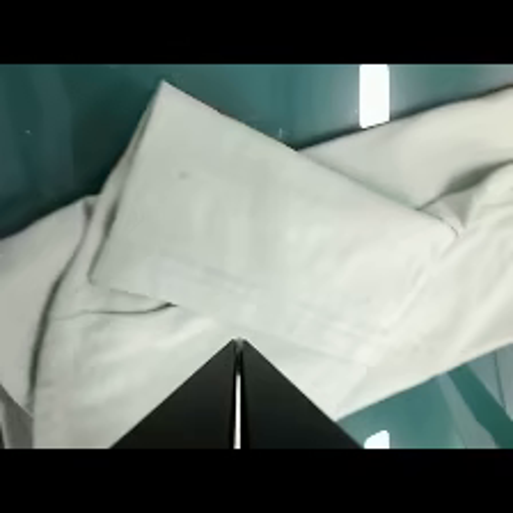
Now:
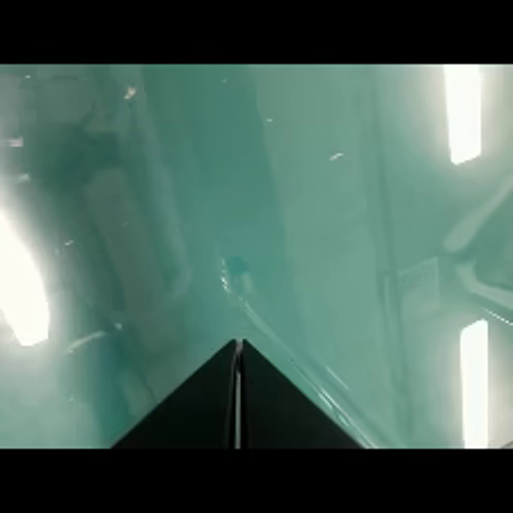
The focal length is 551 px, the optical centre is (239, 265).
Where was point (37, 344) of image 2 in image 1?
out of view
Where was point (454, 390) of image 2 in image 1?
out of view
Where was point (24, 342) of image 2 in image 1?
out of view
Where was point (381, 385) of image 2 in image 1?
out of view
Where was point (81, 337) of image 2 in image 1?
out of view
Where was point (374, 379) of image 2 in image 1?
out of view
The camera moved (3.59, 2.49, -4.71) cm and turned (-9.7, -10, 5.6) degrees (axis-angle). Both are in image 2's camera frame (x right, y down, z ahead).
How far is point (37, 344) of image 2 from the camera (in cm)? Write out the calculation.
In image 1: out of view, so can't triangulate
Estimated depth ≈ 33.3 cm
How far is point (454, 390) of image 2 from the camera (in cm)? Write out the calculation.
In image 1: out of view, so can't triangulate
Estimated depth ≈ 48.0 cm
